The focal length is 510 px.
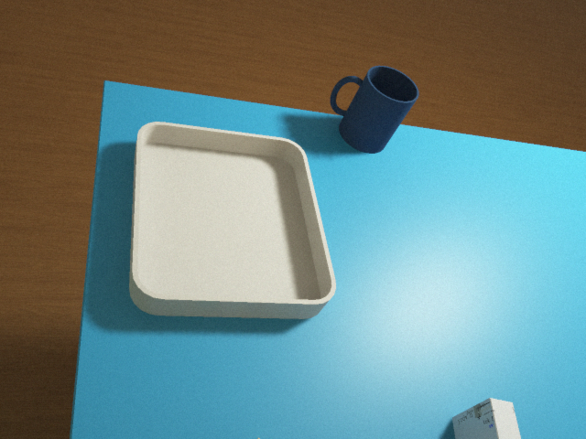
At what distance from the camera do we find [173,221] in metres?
0.633

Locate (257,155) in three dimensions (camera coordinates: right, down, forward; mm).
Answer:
(-53, -97, 758)

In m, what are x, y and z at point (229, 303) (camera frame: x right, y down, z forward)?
(-0.070, 0.092, 0.555)

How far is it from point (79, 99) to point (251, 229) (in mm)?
1358

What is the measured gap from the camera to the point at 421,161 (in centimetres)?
88.8

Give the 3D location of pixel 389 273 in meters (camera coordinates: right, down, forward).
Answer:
(0.132, 0.073, 0.708)

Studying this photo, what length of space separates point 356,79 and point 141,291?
18.85 inches

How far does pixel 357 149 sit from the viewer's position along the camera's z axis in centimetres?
84.8

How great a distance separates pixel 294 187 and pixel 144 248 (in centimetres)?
24.5

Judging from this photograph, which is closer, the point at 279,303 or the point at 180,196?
the point at 279,303

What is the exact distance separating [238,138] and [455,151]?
1.404 feet

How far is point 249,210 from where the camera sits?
687 mm

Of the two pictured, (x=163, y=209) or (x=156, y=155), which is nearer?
(x=163, y=209)

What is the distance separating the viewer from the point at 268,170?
0.746 meters

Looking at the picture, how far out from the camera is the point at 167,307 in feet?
1.780

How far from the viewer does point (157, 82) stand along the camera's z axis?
193.6 centimetres

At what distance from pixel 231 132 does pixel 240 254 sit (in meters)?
0.187

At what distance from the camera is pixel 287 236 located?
68.2cm

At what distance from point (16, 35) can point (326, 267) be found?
5.845 feet

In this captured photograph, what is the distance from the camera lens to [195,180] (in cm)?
68.7

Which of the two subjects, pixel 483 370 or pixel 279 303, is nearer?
pixel 279 303

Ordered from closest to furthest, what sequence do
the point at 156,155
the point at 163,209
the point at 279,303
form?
the point at 279,303 → the point at 163,209 → the point at 156,155

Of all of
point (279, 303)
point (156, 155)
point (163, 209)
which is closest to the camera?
point (279, 303)
